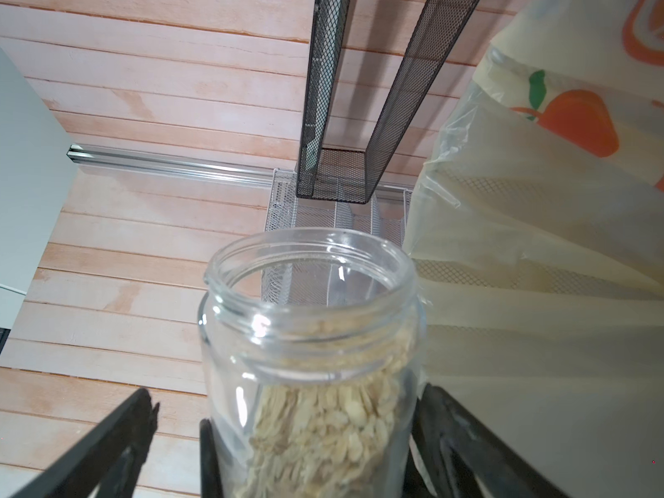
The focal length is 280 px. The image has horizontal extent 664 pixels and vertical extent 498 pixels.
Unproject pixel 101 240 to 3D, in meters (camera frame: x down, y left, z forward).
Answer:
(-0.019, 0.529, 0.564)

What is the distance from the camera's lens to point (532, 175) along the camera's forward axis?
20.9cm

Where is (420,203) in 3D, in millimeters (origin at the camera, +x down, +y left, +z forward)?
(-34, -68, 233)

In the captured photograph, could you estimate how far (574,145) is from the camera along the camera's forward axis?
0.615 feet

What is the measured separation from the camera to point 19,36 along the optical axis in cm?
39.7

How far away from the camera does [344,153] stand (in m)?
0.57

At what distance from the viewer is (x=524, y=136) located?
191mm

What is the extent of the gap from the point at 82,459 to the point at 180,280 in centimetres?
57.5

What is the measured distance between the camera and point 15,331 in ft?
1.56

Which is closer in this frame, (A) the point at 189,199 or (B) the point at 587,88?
(B) the point at 587,88

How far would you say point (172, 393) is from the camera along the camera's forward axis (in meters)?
0.49

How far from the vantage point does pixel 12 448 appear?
0.42 metres

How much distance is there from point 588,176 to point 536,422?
15.1cm

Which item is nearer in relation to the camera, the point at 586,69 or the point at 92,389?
the point at 586,69

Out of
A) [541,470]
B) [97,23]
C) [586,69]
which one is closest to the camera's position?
[586,69]

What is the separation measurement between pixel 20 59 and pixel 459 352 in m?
0.81

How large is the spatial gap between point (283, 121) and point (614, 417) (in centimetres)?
55.5
